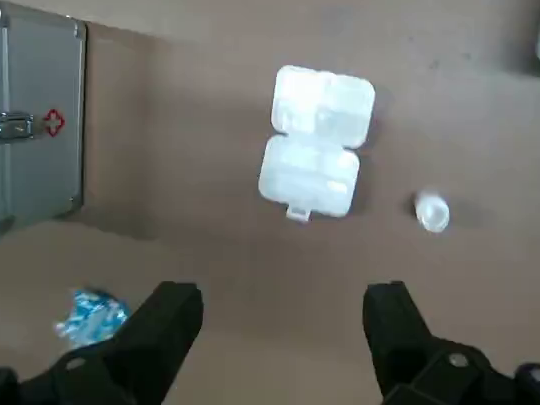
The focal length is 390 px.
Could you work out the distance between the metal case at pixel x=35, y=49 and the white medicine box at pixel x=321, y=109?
The metal case at pixel x=35, y=49 and the white medicine box at pixel x=321, y=109 sit about 0.315 m from each other.
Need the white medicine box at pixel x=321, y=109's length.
The object referred to as the white medicine box at pixel x=321, y=109 is roughly 0.166 m long.
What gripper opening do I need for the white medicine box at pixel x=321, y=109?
To fit around the white medicine box at pixel x=321, y=109, the fingers should spread 0.098 m.
